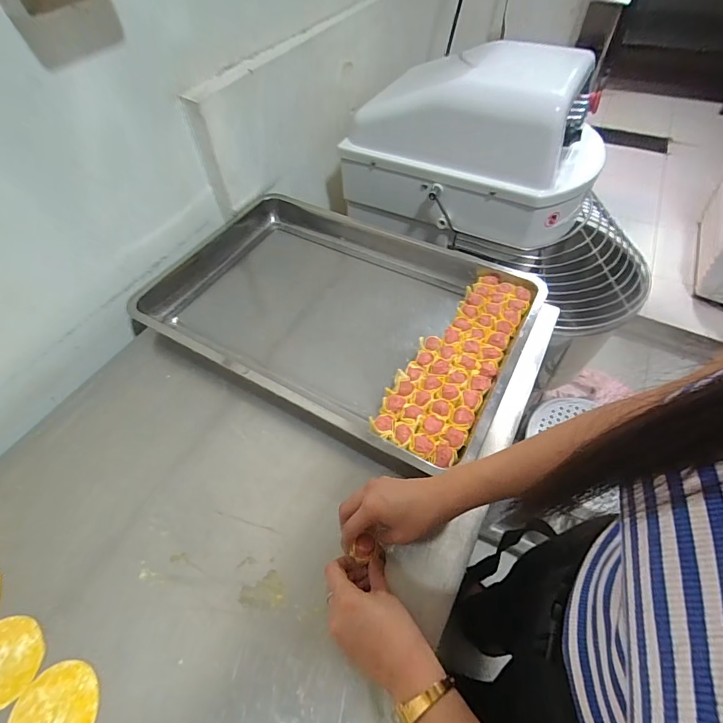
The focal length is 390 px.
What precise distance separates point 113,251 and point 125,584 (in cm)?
48.0

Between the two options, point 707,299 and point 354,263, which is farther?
point 707,299

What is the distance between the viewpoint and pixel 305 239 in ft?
2.613

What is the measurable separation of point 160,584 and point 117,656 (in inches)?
2.74

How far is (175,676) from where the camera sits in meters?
0.388

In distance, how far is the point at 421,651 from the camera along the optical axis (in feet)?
1.104

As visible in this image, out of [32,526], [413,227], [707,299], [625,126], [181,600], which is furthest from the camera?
[625,126]

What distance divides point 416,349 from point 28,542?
561 mm

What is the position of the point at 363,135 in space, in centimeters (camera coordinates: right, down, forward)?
(0.4, -47.0, 81.2)

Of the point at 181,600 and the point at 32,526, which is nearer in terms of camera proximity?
the point at 181,600

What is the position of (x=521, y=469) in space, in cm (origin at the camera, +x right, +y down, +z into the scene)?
(14.9, 10.1, 36.5)

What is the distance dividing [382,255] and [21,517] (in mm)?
655

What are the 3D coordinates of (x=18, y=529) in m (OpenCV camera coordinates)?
(-0.419, 0.205, 0.477)

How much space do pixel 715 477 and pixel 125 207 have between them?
29.48 inches

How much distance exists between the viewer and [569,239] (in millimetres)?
818

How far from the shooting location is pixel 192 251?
744mm

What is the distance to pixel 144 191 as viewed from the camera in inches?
24.87

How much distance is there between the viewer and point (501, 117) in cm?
67.0

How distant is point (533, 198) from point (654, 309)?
3.676ft

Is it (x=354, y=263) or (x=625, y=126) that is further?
(x=625, y=126)

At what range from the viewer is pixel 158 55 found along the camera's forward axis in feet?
1.910

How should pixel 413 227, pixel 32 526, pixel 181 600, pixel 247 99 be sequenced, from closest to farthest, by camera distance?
pixel 181 600 < pixel 32 526 < pixel 247 99 < pixel 413 227

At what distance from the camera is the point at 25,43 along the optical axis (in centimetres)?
43.1
